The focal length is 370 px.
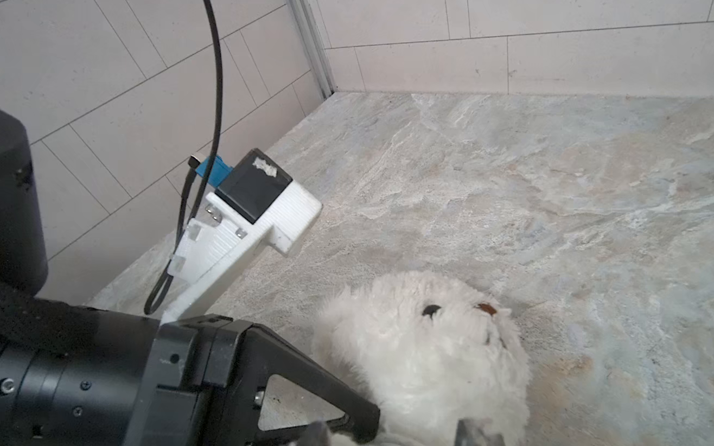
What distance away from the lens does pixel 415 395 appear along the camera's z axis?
7.48 inches

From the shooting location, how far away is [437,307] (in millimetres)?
214

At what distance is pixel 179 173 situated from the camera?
65.1 centimetres

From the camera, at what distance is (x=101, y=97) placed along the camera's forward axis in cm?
55.6

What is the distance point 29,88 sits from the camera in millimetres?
501

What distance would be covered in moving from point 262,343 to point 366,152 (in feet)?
1.426

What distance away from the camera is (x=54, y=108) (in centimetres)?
52.2

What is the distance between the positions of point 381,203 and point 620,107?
333mm

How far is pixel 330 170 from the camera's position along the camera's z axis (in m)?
0.566

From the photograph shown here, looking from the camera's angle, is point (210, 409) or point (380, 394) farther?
point (380, 394)

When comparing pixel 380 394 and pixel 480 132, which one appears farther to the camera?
pixel 480 132

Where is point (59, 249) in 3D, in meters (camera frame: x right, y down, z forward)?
(-0.415, 0.035, 0.551)

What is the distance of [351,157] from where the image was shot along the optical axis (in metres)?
0.571

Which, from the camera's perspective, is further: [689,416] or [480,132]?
[480,132]

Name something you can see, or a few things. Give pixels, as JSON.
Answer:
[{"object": "black cable", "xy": [216, 50]}]

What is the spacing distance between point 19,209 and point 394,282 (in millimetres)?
181

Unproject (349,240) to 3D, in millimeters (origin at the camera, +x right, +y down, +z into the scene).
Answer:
(-7, 21, 436)

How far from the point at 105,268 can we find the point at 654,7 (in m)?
0.824
